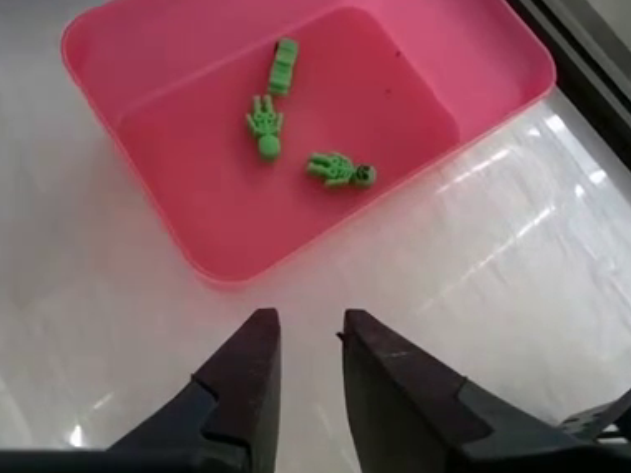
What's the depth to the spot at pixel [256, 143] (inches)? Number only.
11.0
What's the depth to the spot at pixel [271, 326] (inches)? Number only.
3.8
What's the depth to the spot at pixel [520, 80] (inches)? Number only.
10.2
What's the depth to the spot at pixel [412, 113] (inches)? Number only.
11.9
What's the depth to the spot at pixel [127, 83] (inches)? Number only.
10.1
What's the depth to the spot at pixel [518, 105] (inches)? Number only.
10.1
